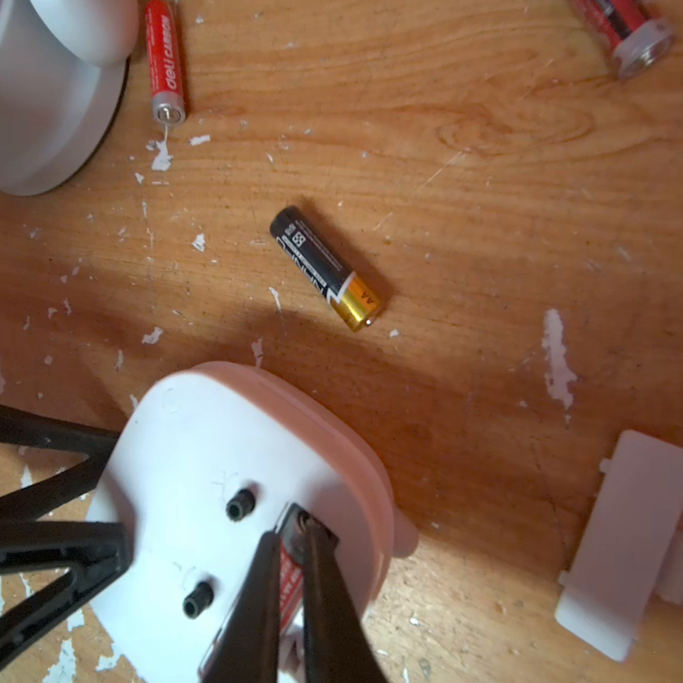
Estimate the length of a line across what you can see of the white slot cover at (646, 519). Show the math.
True span: about 5.8 cm
Opposite edges: (600, 652), (673, 445)
Apparent span = sqrt((673 - 600)^2 + (652 - 445)^2) = 219 px
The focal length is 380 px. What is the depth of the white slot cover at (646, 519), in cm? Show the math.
Distance from the camera = focal length * true span / apparent span = 380 * 5.8 / 219 = 10.1 cm
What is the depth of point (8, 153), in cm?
17.2
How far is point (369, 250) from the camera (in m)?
0.141
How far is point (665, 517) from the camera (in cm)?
10.4
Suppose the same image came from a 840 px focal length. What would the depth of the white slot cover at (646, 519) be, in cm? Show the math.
Distance from the camera = focal length * true span / apparent span = 840 * 5.8 / 219 = 22.2 cm
